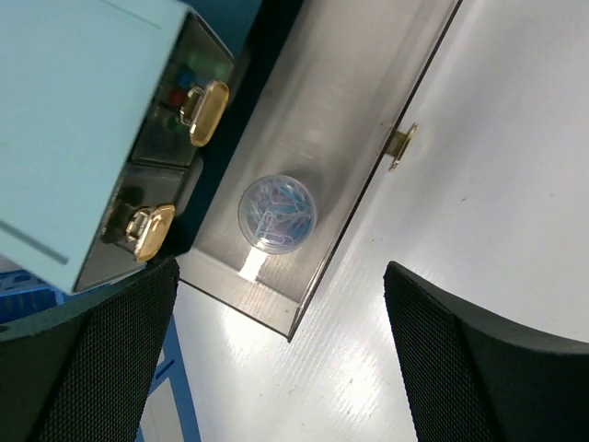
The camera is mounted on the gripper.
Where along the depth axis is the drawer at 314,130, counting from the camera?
12.4 in

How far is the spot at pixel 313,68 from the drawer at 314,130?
2.1 in

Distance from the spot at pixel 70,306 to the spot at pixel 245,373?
11.2 in

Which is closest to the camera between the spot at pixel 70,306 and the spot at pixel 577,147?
the spot at pixel 70,306

